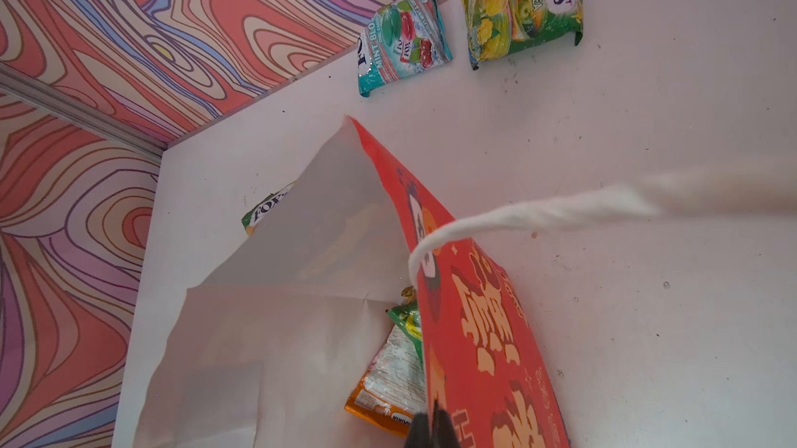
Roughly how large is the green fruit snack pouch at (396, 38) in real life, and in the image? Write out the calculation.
Physical size ≈ 13.3 cm
Endpoints: (357, 55), (441, 20)
Apparent size = √((441 − 357)² + (55 − 20)²) = 91 px
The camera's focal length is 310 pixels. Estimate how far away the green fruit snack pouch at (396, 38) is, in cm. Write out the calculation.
Distance from the camera = focal length × physical size / apparent size = 310 × 13.3 / 91 = 45.3 cm
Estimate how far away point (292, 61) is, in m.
0.612
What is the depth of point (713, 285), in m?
0.278
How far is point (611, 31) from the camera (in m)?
0.371
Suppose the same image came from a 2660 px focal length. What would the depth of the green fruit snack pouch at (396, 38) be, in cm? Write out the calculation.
Distance from the camera = focal length × physical size / apparent size = 2660 × 13.3 / 91 = 388.8 cm
